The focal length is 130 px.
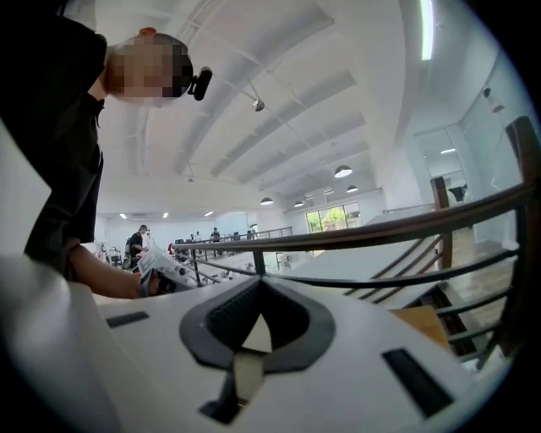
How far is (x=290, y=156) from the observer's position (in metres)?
4.224

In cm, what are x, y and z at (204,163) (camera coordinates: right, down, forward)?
(-219.6, -190.8, 412.6)

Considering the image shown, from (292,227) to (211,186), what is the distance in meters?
4.038

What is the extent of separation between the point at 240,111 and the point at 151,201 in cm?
392.5

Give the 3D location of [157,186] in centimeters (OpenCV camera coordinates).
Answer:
(-375.3, -106.5, 358.7)

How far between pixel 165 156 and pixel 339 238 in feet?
14.680

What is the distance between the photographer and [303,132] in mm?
3225

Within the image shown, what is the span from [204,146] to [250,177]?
2.366 metres

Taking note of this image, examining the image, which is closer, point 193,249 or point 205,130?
point 193,249

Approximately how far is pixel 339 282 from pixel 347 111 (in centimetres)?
391.1

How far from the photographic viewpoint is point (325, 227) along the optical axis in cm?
567.8

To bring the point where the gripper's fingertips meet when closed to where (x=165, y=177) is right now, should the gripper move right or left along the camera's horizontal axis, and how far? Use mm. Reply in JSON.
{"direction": "left", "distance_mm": 3534}

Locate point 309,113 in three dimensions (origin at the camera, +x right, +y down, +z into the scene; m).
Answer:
(1.036, -2.511, 2.543)

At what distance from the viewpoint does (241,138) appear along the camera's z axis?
3283mm

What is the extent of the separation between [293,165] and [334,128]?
204.3 cm

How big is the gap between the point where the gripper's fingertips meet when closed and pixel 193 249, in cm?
190.0

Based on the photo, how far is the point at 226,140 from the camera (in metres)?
3.247

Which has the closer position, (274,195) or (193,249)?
(193,249)

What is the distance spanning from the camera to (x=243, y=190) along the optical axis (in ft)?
18.240

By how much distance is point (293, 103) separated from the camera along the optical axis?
7.545 ft

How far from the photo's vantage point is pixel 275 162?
4.625 meters

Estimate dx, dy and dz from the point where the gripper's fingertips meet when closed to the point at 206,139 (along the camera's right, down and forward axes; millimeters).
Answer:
(-1479, -1965, 2627)

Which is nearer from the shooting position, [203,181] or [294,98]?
[294,98]

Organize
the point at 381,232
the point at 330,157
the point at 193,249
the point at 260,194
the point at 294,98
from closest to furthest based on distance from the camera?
the point at 381,232 < the point at 193,249 < the point at 294,98 < the point at 330,157 < the point at 260,194

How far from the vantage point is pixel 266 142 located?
3.537 meters

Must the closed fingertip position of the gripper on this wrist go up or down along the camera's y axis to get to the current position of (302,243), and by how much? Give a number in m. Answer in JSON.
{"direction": "down", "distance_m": 0.055}

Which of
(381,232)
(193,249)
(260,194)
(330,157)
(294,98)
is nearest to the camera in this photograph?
(381,232)
